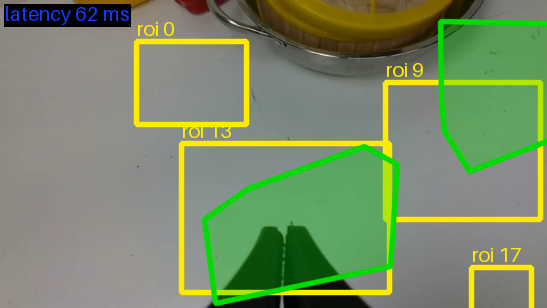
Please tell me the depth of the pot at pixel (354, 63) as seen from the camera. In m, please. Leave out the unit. 0.372
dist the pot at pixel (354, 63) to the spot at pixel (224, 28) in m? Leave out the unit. 0.180
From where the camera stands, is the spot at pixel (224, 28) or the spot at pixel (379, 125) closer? spot at pixel (379, 125)
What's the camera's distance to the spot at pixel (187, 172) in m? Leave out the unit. 0.387
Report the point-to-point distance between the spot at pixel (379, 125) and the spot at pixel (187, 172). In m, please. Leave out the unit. 0.203
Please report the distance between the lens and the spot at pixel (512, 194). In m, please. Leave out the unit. 0.366
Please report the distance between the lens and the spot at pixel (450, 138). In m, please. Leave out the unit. 0.393
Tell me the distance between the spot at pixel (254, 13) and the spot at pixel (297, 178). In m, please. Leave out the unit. 0.172
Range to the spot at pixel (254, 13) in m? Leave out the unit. 0.391
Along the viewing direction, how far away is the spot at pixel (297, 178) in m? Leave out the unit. 0.379
